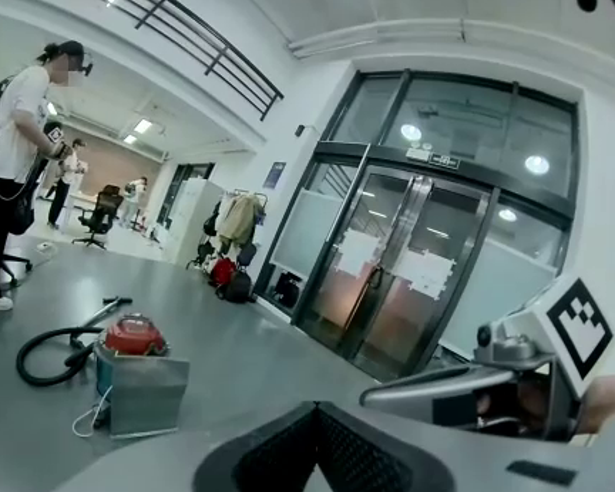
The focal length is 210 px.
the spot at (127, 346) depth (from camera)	601 mm
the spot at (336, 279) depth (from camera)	2728 mm
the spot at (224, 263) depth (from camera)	3010 mm
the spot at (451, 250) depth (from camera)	2077 mm
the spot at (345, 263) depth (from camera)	2725 mm
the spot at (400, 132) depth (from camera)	2977 mm
